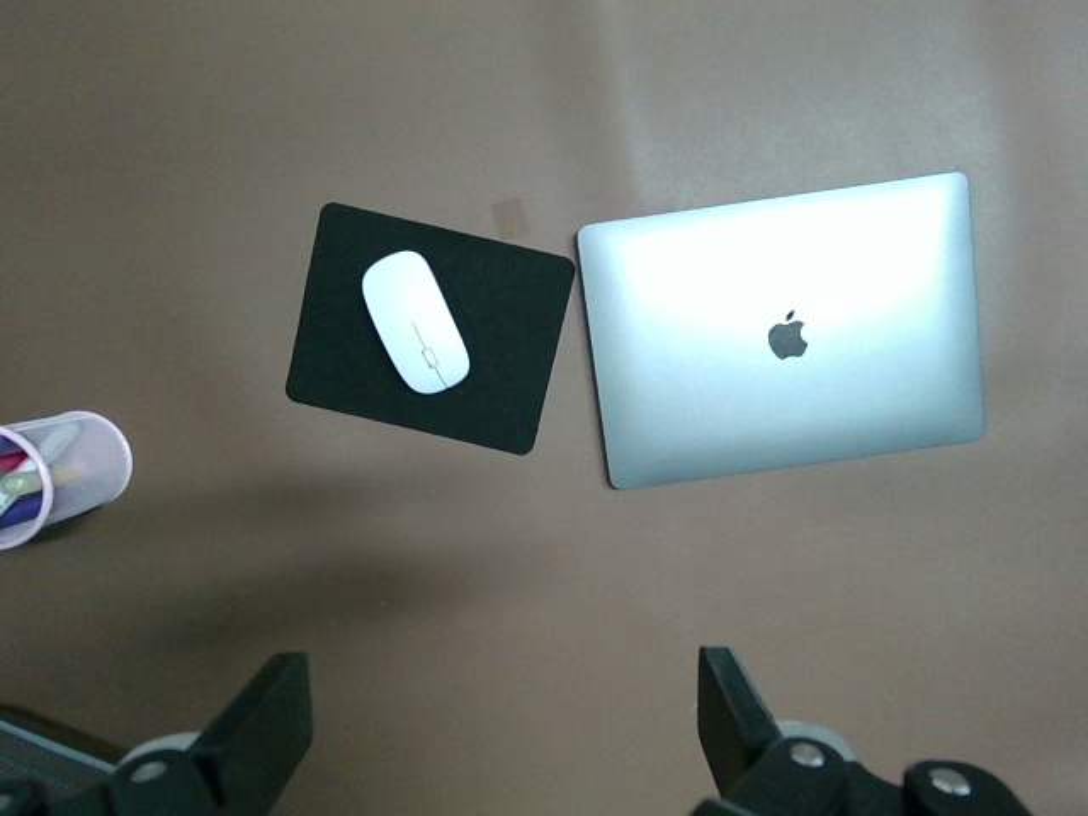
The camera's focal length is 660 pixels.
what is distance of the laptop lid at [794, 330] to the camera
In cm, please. 51.5 cm
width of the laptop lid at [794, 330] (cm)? 20.8 cm
